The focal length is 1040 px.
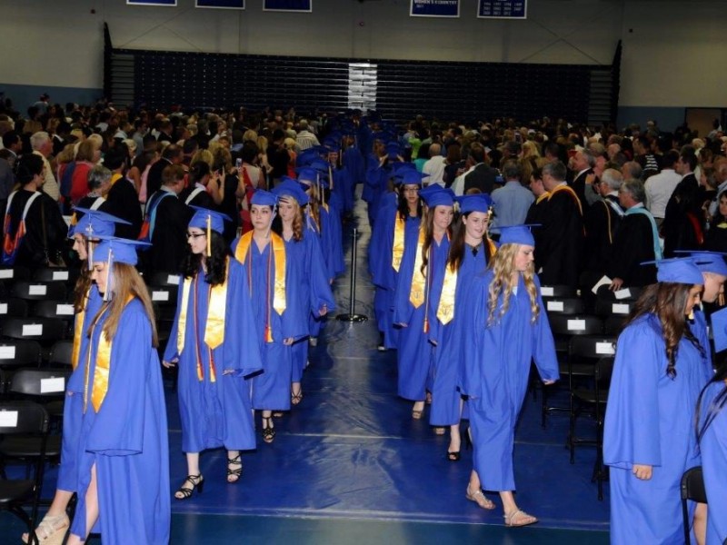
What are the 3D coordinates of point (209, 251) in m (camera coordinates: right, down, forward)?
(-0.96, -0.13, 6.45)

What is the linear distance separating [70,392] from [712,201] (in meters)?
7.69

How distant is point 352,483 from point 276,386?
108cm

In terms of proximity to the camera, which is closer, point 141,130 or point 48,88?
point 141,130

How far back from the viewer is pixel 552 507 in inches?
266

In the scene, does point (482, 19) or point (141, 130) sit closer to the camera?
point (141, 130)

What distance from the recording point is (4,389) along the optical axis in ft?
21.7

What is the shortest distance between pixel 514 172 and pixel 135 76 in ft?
67.8

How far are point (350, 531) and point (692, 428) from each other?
2216mm

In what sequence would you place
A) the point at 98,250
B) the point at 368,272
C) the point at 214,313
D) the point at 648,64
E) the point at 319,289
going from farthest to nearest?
the point at 648,64 → the point at 368,272 → the point at 319,289 → the point at 214,313 → the point at 98,250

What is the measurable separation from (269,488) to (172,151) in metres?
5.14

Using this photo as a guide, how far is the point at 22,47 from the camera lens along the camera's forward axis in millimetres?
29609

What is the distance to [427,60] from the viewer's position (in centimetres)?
2989

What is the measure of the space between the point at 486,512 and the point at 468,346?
111 centimetres

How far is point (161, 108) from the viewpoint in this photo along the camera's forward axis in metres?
29.5

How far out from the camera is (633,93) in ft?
96.3

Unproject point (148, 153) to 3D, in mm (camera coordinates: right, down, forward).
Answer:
(-2468, -1362, 11945)

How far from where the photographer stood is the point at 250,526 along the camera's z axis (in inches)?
249

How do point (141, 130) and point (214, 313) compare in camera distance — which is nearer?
point (214, 313)

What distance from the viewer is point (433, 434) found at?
8188 millimetres

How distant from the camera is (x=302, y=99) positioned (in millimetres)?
30078

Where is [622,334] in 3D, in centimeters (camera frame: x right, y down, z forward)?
(129, 31, 519)

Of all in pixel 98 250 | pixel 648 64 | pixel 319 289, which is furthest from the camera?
pixel 648 64
